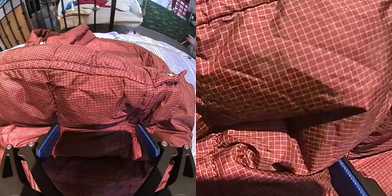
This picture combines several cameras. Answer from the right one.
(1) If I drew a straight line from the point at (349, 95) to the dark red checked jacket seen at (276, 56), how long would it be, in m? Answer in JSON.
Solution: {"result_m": 0.028}
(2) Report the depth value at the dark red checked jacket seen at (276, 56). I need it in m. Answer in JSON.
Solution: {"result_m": 0.068}
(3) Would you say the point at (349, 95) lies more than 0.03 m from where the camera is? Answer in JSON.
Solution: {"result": true}
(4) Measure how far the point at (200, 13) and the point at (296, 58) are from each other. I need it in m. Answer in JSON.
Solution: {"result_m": 0.037}
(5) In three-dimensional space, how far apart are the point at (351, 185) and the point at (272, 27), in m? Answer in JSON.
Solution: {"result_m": 0.076}
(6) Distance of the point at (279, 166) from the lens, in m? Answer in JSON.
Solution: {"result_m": 0.091}
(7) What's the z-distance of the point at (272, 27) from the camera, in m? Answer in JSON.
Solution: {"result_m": 0.069}
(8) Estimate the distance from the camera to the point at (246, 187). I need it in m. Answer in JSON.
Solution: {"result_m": 0.087}
